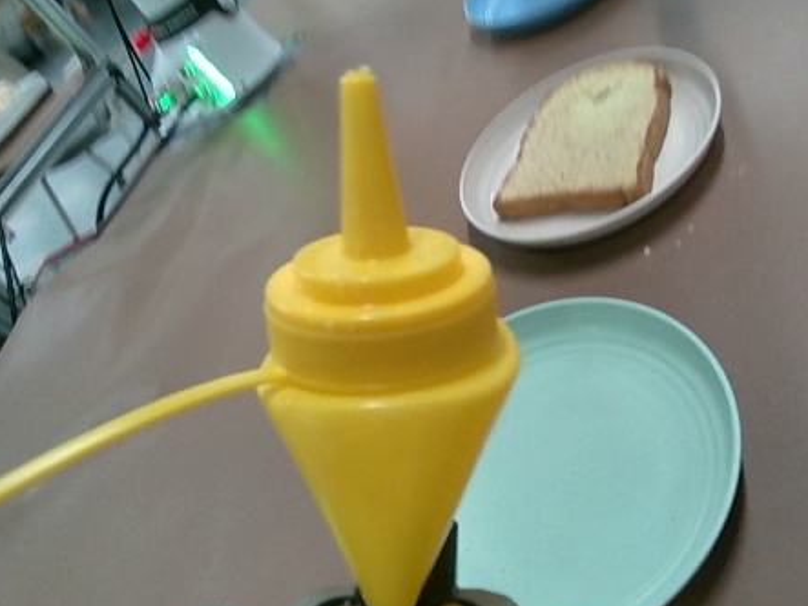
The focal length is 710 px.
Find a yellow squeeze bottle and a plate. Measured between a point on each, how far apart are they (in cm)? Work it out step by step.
Yellow squeeze bottle: at (391, 365), depth ≈ 10.4 cm
Plate: at (694, 115), depth ≈ 48.9 cm
Offset across the image ≈ 22.0 cm
Depth offset = 48.9 − 10.4 = 38.5 cm
Total distance = √(offset across the image² + depth offset²) = √(22.0² + 38.5²) = 44.3 cm
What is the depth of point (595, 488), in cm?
34.8
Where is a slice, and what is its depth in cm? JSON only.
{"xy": [593, 139], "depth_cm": 50.8}
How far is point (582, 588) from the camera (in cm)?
31.7
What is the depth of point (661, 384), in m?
0.364
